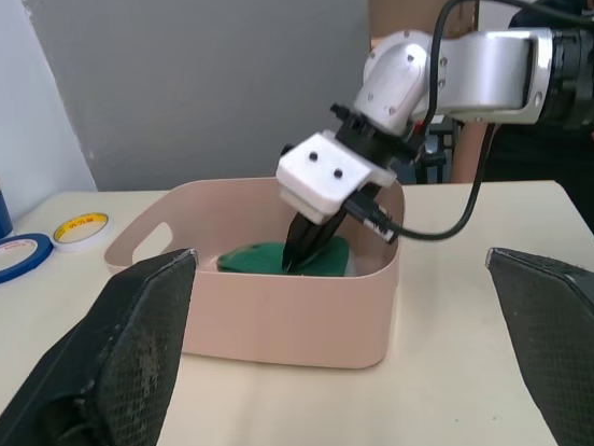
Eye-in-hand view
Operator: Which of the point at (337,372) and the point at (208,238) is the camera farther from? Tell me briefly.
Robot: the point at (208,238)
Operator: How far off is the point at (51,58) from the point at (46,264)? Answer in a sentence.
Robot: I get 15.7 inches.
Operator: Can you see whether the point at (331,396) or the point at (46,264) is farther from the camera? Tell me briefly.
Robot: Looks like the point at (46,264).
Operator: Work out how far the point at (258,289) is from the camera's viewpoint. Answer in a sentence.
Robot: The depth is 11.1 inches.
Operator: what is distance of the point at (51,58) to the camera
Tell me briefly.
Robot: Roughly 29.0 inches from the viewpoint.
